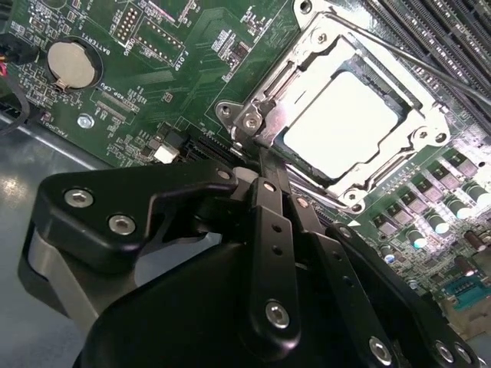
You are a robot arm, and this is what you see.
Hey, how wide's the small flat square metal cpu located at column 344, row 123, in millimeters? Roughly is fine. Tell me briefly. That'd be about 44 millimetres.
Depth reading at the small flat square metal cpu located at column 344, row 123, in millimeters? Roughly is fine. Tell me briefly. Maybe 144 millimetres.
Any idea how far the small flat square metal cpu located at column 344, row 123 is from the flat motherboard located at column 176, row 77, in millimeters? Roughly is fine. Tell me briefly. Close to 83 millimetres.
